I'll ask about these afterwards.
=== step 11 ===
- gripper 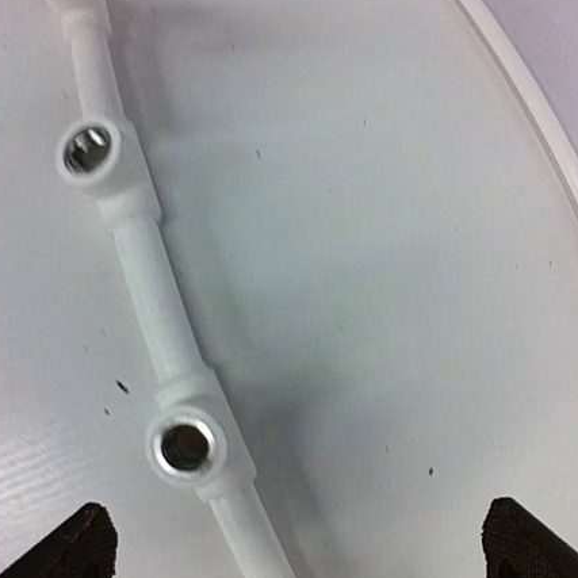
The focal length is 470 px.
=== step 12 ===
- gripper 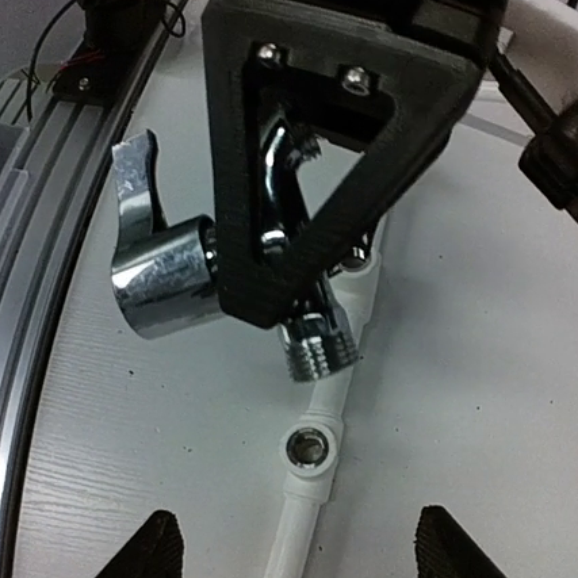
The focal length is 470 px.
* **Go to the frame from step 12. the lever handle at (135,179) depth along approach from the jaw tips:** 81 millimeters
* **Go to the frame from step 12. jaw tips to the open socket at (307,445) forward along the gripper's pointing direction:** 169 millimeters
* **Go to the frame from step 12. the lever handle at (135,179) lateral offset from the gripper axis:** 54 millimeters left
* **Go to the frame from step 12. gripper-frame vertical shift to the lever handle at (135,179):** 58 millimeters up
